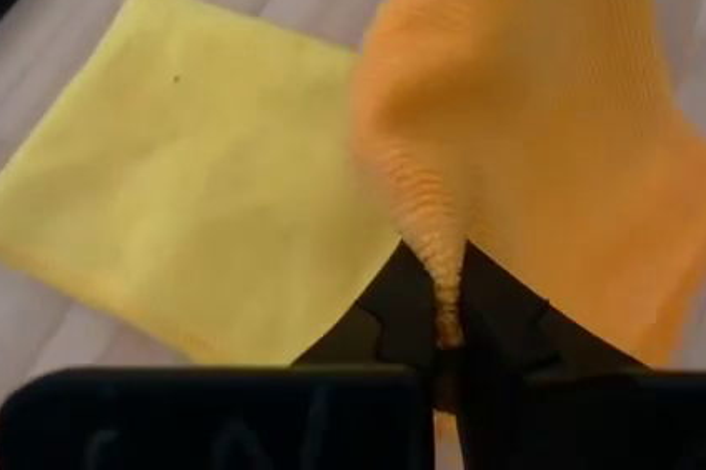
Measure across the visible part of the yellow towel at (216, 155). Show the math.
True size ~ 14.7 cm
Endpoints: (133, 324), (279, 28)
Apparent size = sqrt((279 - 133)**2 + (324 - 28)**2) = 330 px
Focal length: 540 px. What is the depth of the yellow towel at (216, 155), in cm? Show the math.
Distance = focal length * true size / apparent size = 540 * 14.7 / 330 = 24.1 cm
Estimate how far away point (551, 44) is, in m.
0.13
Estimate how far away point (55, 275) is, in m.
0.22
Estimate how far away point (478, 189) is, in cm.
11.5
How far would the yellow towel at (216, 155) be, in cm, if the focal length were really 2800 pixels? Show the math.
Distance = focal length * true size / apparent size = 2800 * 14.7 / 330 = 124.7 cm
